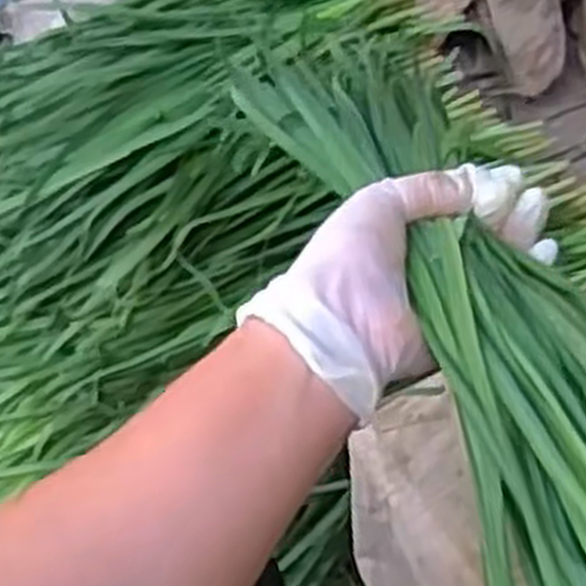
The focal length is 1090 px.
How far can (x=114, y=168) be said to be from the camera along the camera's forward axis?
920mm

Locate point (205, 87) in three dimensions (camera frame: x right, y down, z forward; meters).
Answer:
(-0.075, -0.176, 0.955)

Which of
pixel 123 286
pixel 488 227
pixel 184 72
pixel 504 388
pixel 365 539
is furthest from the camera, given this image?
pixel 184 72

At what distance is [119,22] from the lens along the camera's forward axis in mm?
1062

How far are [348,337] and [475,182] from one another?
96 mm

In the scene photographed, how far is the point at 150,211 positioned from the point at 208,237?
0.166 feet

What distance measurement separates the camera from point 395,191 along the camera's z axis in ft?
1.539

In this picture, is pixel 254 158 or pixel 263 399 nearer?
pixel 263 399

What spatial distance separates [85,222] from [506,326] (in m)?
0.548

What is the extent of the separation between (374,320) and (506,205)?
0.085 m

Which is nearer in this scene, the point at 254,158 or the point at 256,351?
the point at 256,351

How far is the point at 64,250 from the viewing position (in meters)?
0.889

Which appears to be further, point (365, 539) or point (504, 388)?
point (365, 539)

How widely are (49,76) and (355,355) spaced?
27.79 inches

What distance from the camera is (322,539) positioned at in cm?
77.6

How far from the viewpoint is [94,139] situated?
3.176 ft

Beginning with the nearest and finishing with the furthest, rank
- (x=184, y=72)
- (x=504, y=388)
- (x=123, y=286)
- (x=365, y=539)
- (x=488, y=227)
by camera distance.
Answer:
1. (x=504, y=388)
2. (x=488, y=227)
3. (x=365, y=539)
4. (x=123, y=286)
5. (x=184, y=72)

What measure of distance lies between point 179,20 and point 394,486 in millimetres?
556

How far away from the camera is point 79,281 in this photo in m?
0.876

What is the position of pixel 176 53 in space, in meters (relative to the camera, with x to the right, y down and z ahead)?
(-0.105, -0.217, 1.009)

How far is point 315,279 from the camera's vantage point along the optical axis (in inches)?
17.12

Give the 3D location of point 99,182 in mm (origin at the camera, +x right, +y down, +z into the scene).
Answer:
(-160, -91, 919)

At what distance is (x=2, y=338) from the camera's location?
34.09 inches
